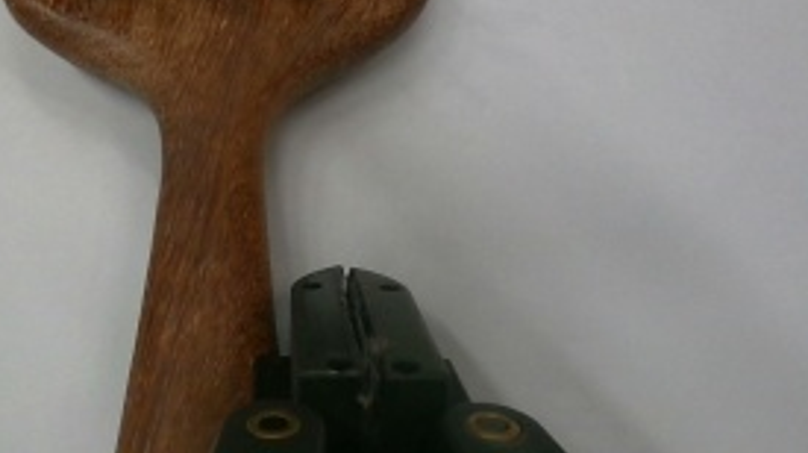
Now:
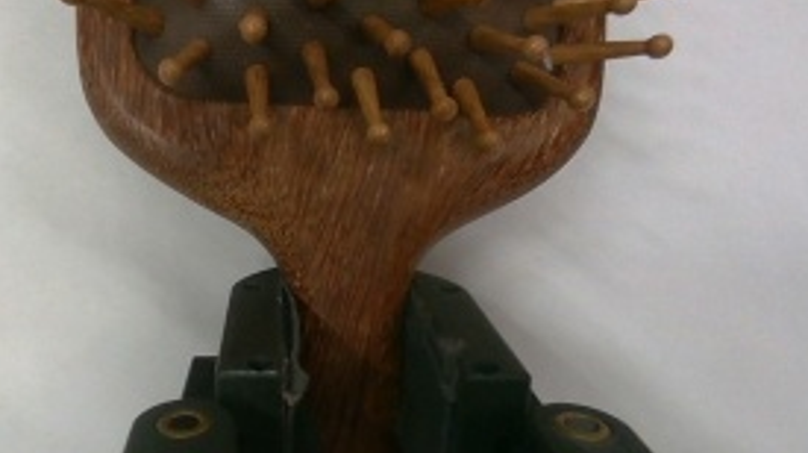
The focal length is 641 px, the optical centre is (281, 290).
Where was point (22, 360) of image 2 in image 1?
out of view
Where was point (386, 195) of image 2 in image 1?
moved
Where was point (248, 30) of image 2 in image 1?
out of view
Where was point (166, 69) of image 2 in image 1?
moved
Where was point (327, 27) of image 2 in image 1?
out of view
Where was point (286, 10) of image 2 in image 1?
out of view
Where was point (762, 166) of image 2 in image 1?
[590, 65]
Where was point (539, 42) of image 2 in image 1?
out of view
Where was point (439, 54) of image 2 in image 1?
out of view
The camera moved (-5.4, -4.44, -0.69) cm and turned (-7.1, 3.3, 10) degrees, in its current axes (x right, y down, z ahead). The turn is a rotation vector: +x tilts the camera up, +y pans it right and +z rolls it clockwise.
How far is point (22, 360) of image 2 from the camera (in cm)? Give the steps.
Match in image 1: out of view, so can't triangulate
Estimated depth ≈ 12.0 cm
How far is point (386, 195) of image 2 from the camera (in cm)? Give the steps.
Match in image 1: it moved, so can't triangulate
Estimated depth ≈ 8.0 cm
